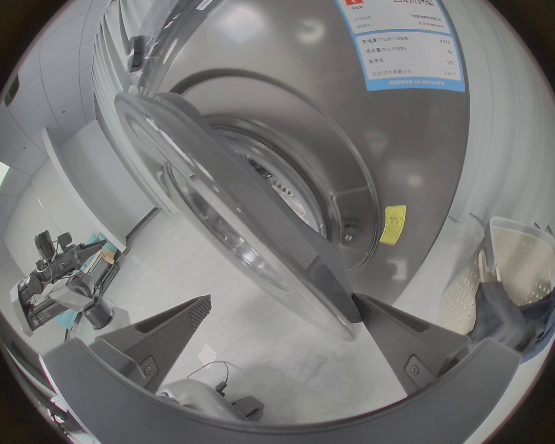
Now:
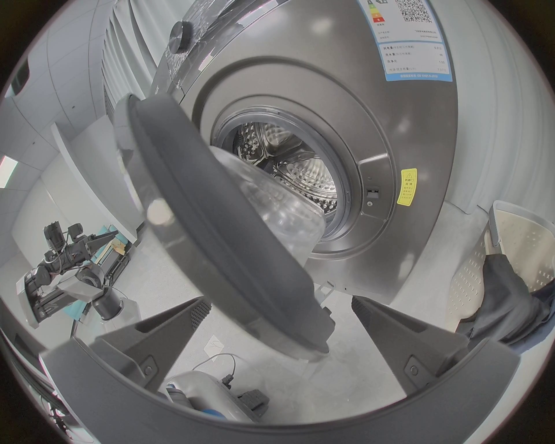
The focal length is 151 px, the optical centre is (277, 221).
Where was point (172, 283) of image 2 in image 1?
[161, 292]
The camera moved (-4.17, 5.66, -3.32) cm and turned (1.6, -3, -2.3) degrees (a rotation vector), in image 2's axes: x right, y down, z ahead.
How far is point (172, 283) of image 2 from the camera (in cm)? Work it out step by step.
Match in image 1: (161, 292)
Lens distortion: too large to triangulate
Depth ≈ 96.8 cm
